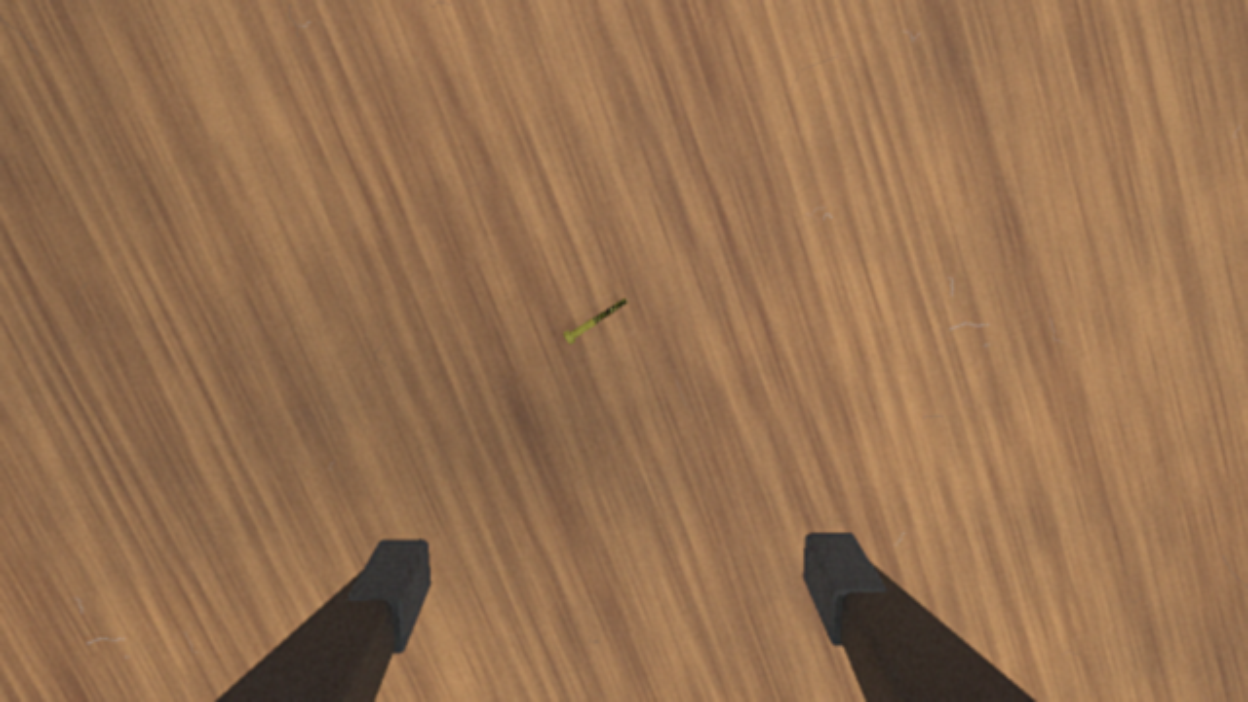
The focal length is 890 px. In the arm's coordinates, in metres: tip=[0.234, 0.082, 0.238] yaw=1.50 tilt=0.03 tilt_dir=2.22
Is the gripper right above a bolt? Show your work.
Bolt: at (593, 322)
Spot straight below the gripper: (601, 330)
Error right in the picture ≈ -0.003 m
Error up in the picture ≈ 0.004 m
Picture right, in the arm's axes = (cos(yaw), sin(yaw)) = (cos(1.50), sin(1.50)) = (0.071, 0.997)
Picture up, in the arm's axes = (-sin(yaw), cos(yaw)) = (-0.997, 0.071)
Move = error right · picture right + error up · picture up = -0.003 · (0.071, 0.997) + 0.004 · (-0.997, 0.071) = (-0.004, -0.003) m
Goal = tip + move = (0.234, 0.082) + (-0.004, -0.003) = (0.230, 0.079) m
Length of the move = √((-0.004)² + (-0.003)²) = 0.005 m
Lined up (within 0.02 m)? 0.005 < 0.02, so yes
